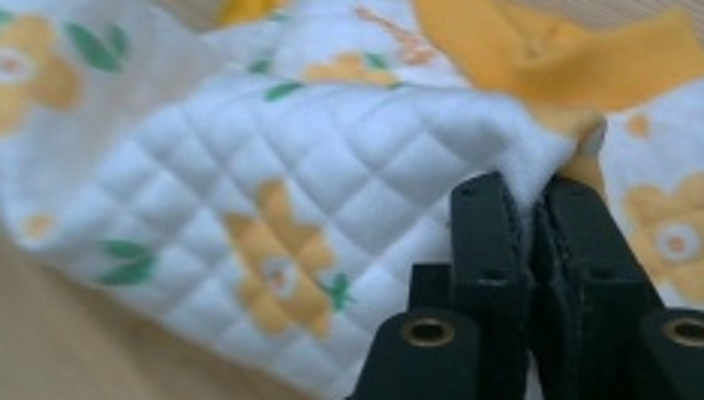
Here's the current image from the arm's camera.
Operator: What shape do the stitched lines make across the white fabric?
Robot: Diamonds
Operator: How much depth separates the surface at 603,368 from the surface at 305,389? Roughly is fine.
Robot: About 65 mm.
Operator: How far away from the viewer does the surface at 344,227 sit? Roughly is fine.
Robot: The depth is 121 mm.
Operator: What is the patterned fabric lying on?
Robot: A light wood-look surface
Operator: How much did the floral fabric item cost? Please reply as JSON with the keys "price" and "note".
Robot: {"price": null, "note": "The photo doesn't show what it cost, so I can't tell."}
